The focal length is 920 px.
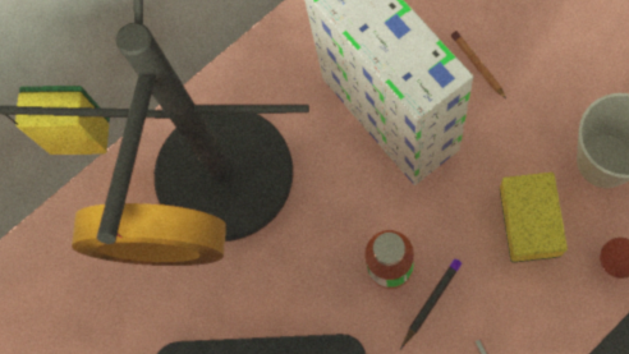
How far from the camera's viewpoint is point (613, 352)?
1.698 m

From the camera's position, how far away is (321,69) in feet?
3.314

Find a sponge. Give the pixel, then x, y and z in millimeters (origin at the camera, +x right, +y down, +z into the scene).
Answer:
(532, 217), at (226, 43, 938)

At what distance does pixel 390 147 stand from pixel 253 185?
0.154 metres

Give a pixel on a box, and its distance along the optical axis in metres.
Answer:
(388, 67), 0.807 metres

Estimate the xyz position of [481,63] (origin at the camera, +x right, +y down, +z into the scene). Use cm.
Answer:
(18.8, -12.8, 102.1)

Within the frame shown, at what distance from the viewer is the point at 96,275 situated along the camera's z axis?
3.295 ft

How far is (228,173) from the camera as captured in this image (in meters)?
0.986

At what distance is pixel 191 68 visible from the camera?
1454 millimetres

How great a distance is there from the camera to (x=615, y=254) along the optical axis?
3.005 feet

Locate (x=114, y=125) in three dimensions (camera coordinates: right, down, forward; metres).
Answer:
(-0.302, -0.078, 1.419)

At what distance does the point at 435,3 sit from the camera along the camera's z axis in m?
1.056

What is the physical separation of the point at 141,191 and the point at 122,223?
0.373 meters

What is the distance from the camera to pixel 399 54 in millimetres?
809

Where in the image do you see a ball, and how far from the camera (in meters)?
(620, 257), 0.913 meters

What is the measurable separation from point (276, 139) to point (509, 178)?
0.842 ft
